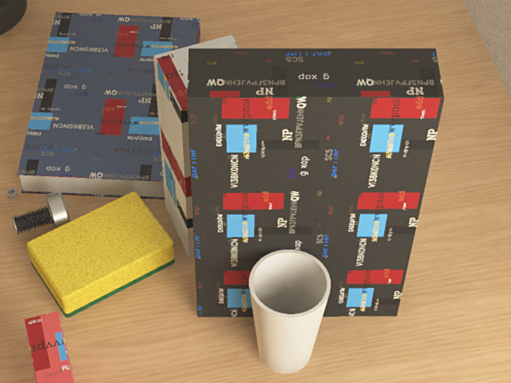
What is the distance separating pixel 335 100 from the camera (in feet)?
2.513

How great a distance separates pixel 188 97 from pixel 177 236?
11.86 inches

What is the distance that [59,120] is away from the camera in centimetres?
109.4

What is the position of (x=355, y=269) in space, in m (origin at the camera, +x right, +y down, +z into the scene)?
(0.085, 0.066, 0.929)

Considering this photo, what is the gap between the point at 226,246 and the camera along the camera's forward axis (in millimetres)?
900

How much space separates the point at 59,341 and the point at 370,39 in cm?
53.1

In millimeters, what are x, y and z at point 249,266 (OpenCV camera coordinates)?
(-5, 63, 922)

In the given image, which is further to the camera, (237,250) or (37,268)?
(37,268)

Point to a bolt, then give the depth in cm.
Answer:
(44, 215), 102.3 cm

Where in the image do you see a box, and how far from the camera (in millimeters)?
(310, 167), 823 millimeters

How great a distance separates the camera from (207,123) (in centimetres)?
78.2

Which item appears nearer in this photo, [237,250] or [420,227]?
[237,250]

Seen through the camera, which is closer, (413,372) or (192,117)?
(192,117)

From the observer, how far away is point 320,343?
3.183ft

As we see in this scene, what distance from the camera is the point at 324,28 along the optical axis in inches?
48.28

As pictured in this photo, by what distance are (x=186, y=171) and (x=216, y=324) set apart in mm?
148

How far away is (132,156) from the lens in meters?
1.065

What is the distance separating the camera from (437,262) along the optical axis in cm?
102.7

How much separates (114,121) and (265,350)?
0.303 meters
